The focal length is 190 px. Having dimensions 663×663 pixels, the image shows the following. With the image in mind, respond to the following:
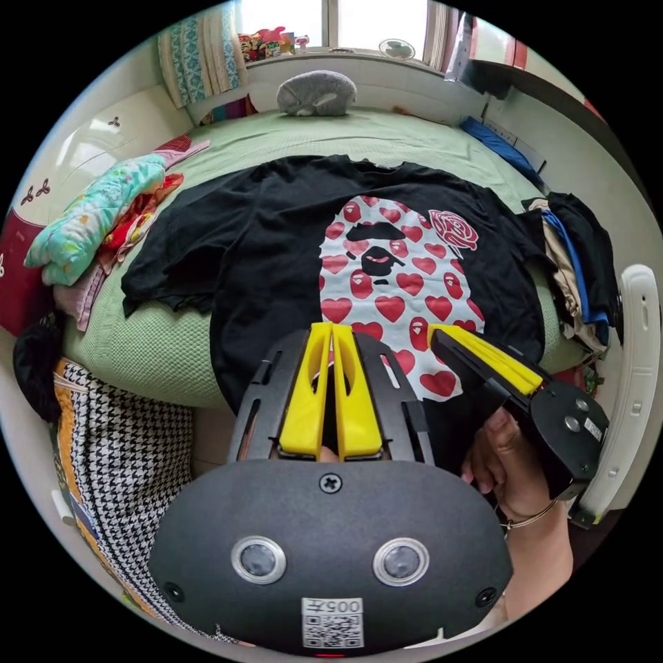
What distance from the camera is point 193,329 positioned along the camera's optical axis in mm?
285

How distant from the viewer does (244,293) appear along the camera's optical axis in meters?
0.29

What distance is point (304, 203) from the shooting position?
1.140 feet

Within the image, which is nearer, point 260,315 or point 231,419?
point 260,315

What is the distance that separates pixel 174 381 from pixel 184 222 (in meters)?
0.34

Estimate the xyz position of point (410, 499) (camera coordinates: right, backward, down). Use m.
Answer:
(0.023, -0.043, 0.050)

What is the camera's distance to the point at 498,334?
0.27m

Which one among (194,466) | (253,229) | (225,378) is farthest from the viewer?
(194,466)

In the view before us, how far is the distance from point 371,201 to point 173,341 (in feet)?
1.56

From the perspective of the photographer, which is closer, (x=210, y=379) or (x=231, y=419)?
(x=210, y=379)

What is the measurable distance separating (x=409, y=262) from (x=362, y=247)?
87mm

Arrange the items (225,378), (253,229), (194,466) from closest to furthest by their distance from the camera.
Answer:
1. (225,378)
2. (253,229)
3. (194,466)

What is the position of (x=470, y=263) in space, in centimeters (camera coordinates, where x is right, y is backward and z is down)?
(26.8, -31.3, -14.3)

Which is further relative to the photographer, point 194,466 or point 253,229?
point 194,466

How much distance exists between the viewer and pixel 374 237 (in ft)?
1.10

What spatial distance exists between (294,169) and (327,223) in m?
0.22

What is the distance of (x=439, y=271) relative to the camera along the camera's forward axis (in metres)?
0.31

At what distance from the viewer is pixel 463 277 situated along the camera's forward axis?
301mm

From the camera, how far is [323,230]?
340 millimetres

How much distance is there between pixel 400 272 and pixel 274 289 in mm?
209

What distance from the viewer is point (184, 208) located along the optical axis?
0.34m

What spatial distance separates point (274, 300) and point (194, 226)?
0.27 m

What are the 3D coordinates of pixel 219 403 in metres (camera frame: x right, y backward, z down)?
(-0.210, -0.305, 0.124)
